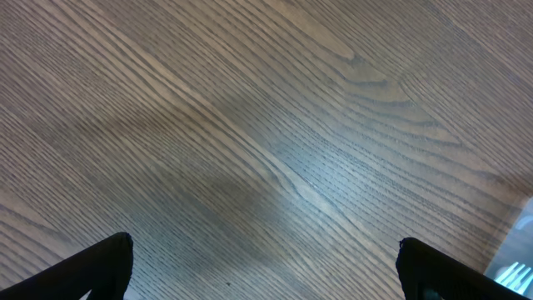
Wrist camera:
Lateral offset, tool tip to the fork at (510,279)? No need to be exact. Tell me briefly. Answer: It's 9 inches right.
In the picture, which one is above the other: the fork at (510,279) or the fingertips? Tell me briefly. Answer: The fingertips appear above the fork at (510,279) in the picture.
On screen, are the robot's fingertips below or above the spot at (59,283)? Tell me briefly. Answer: The robot's fingertips appear above the spot at (59,283) in the shot.
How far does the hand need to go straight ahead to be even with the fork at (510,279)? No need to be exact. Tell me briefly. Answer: 4 inches in the pointing direction.
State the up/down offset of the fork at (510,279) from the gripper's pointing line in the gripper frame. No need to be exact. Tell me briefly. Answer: Just 6 inches down.
